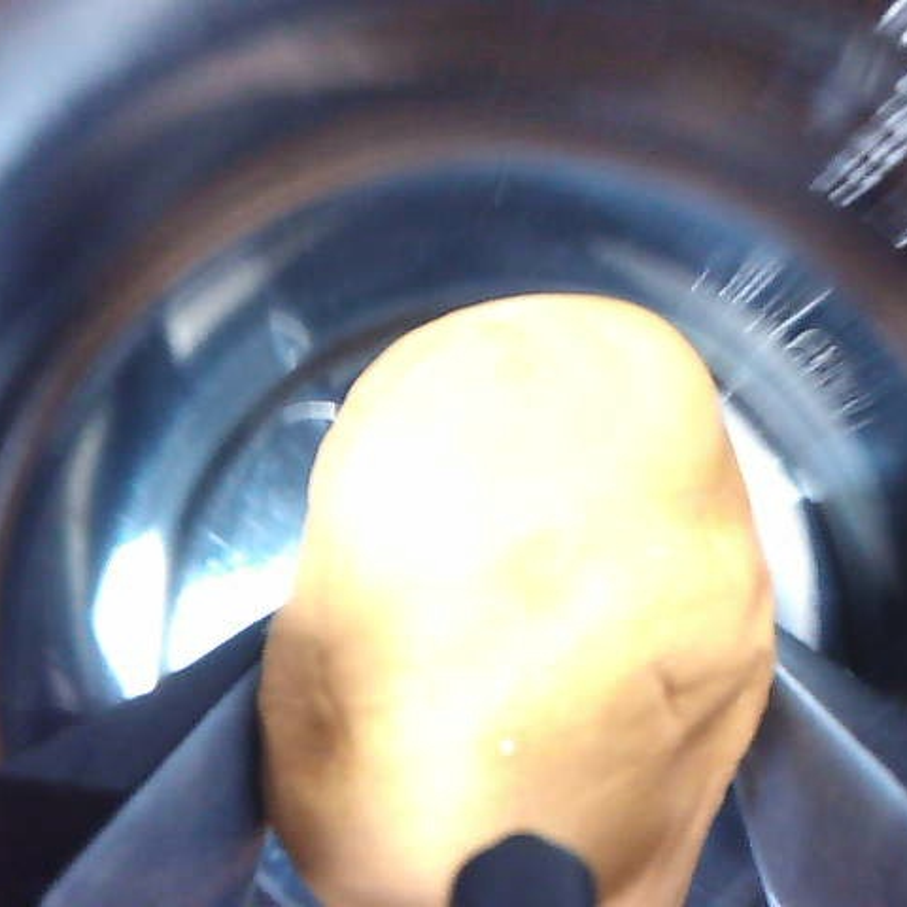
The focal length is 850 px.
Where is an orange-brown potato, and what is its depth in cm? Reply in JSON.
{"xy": [522, 637], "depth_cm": 7.9}
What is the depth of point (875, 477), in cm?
16.2
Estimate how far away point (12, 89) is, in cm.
11.2
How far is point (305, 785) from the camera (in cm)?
8.5
